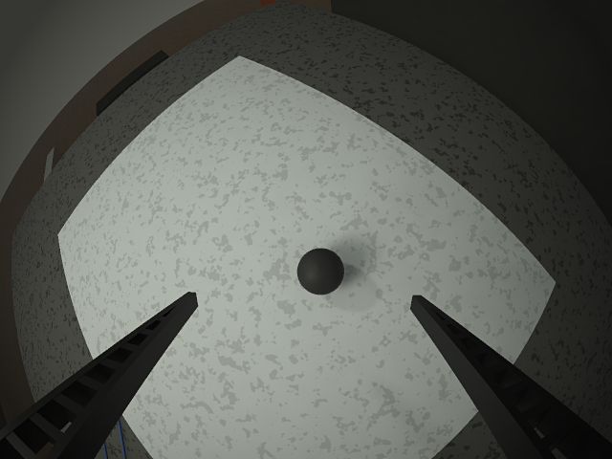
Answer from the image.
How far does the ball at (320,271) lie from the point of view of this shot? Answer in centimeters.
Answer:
16.6
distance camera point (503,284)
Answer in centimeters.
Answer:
17.2
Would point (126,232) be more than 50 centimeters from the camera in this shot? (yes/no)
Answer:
no
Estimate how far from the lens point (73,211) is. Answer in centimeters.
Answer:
28.1
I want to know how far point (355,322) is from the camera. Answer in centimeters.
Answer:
18.4
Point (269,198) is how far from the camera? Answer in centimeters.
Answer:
23.1
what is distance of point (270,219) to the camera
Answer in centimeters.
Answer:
22.3
